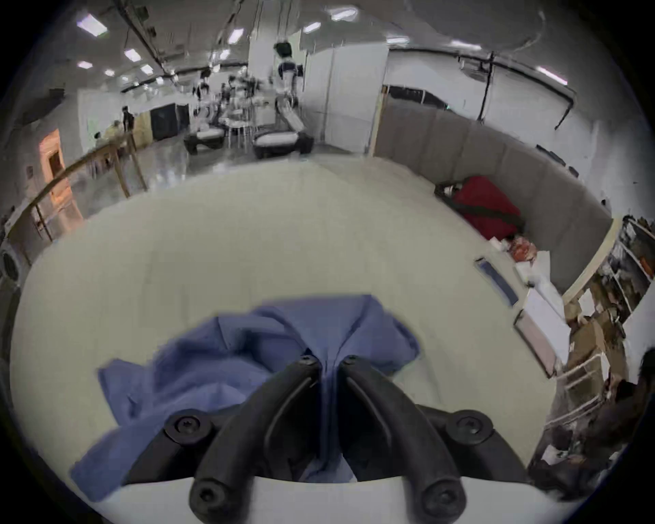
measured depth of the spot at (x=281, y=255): 32.0 centimeters.
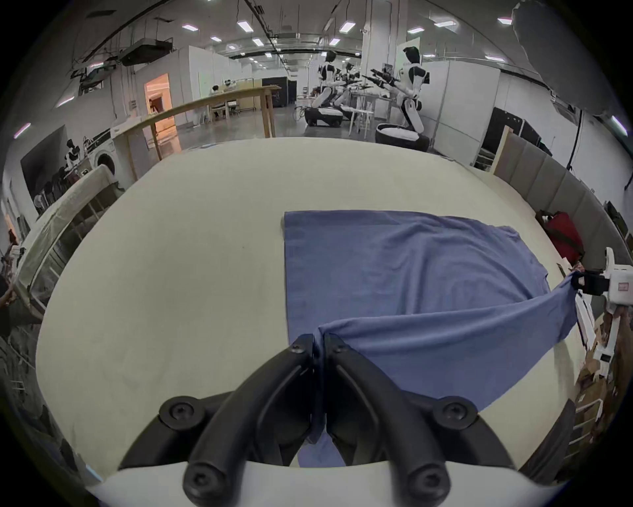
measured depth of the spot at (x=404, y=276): 24.3 centimeters.
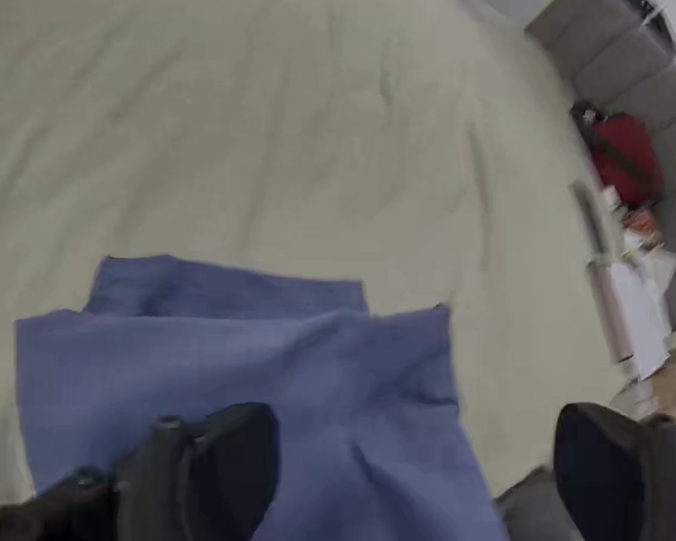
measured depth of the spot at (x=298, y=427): 17.7 centimeters.
